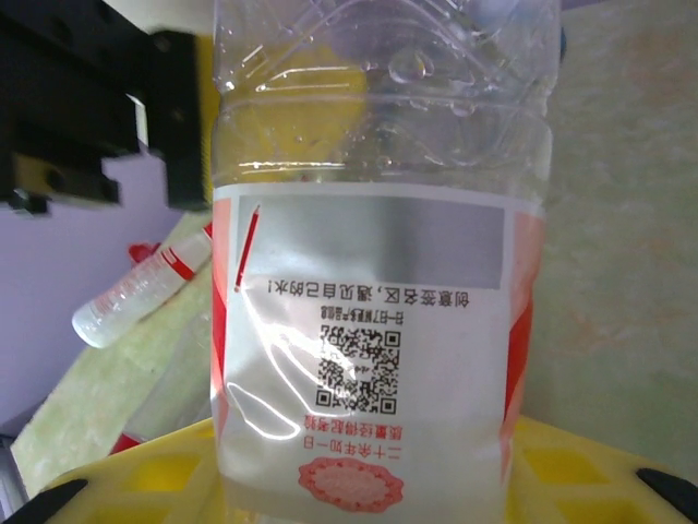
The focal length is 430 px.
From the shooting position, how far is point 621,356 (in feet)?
0.785

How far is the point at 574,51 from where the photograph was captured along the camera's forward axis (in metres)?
0.402

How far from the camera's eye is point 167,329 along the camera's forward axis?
1.649ft

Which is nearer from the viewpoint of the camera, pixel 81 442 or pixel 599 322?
pixel 599 322

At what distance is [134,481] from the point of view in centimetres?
6.4

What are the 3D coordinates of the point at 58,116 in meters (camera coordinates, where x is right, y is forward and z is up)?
(-0.083, 0.119, 0.042)

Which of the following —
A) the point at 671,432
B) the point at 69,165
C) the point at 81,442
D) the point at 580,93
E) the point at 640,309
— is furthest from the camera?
the point at 81,442

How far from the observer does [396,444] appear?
2.20 inches

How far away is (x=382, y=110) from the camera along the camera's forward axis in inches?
2.60

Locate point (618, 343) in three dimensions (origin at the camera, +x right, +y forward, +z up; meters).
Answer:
(0.154, 0.243, -0.047)

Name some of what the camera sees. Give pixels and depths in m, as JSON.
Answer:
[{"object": "red-labelled bottle", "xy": [372, 328], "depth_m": 0.057}]

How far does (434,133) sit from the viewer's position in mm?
65

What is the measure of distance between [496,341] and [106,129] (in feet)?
0.441

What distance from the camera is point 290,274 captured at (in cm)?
6.1

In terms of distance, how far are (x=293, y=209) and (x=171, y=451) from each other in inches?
1.84

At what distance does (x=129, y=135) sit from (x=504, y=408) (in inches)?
5.64

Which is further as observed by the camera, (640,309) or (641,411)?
(640,309)

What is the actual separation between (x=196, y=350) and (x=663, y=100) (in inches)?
18.56
